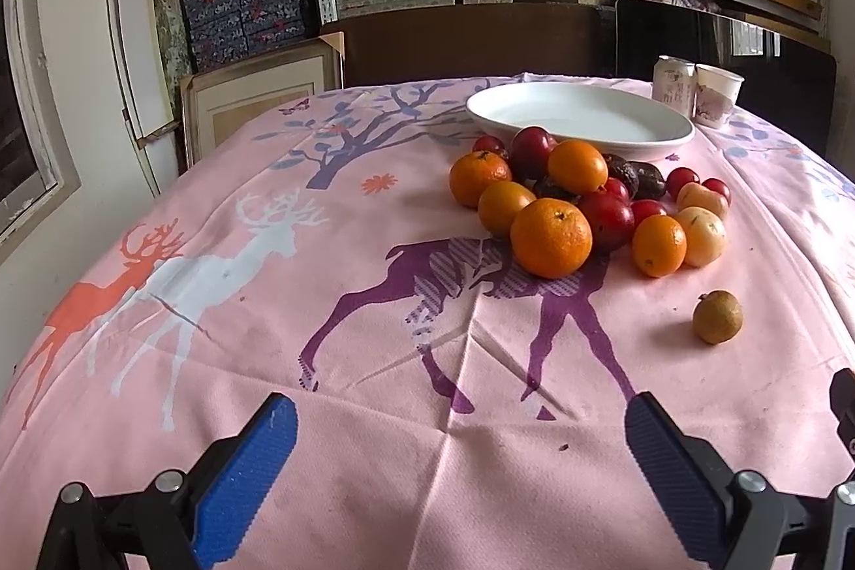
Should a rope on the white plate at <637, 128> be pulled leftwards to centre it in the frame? yes
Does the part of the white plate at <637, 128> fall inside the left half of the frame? no
